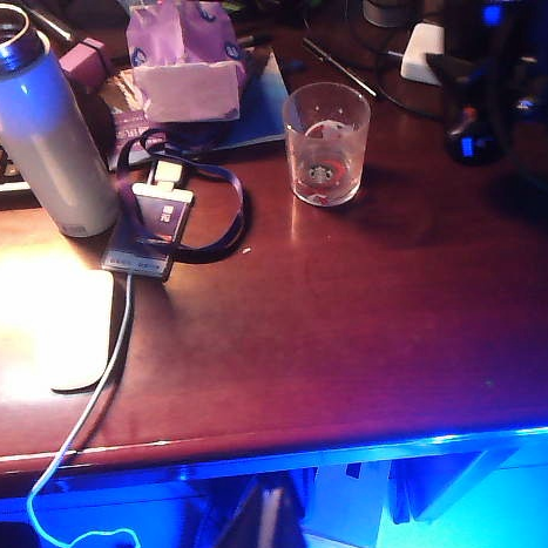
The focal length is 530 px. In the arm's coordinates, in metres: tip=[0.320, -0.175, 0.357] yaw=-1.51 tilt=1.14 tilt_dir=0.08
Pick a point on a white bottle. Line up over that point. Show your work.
White bottle: pixel (5, 65)
Spot straight below the gripper: below the image
Error right in the image ≈ -0.213 m
Error up in the image ≈ 0.303 m
Image right, in the arm's axes = (cos(yaw), sin(yaw)) = (cos(-1.51), sin(-1.51)) = (0.061, -0.998)
Image up, in the arm's axes = (-sin(yaw), cos(yaw)) = (0.998, 0.061)
Move = error right × image right + error up × image up = -0.213 × (0.061, -0.998) + 0.303 × (0.998, 0.061) = (0.289, 0.231) m
Target = tip + move = (0.320, -0.175) + (0.289, 0.231) = (0.609, 0.056) m
Length of the move = √(0.289² + 0.231²) = 0.370 m
Lined up already (within 0.02 m)? 0.370 ≥ 0.02, so no
